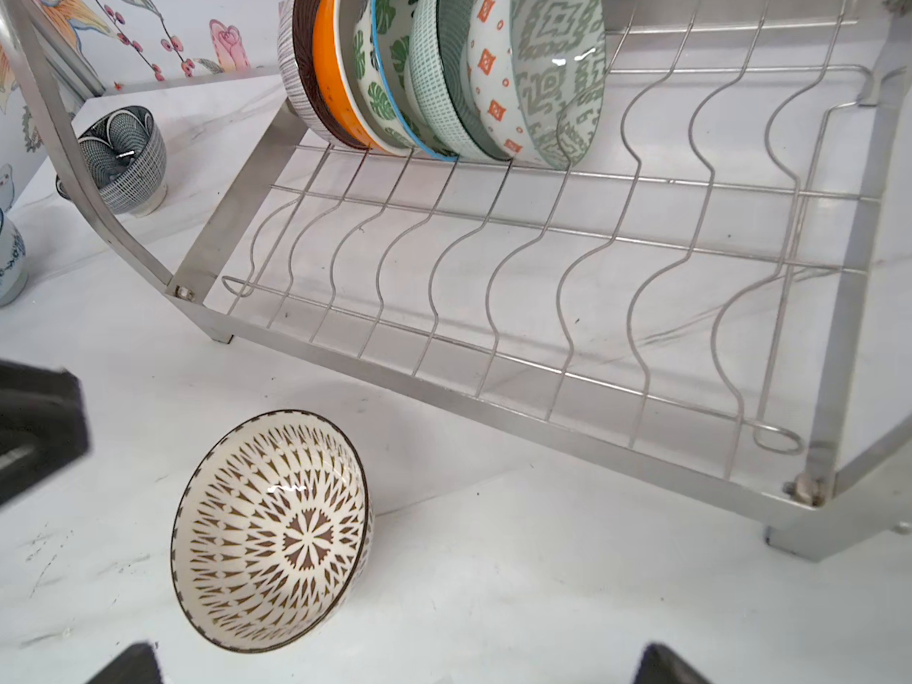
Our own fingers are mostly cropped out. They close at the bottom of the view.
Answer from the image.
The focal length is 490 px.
1. Distance between end-effector fingertips and the tan lattice bowl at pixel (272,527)?
It measures 21.5 centimetres.
2. Distance between end-effector fingertips and the rack at pixel (621,306)?
It measures 25.7 centimetres.
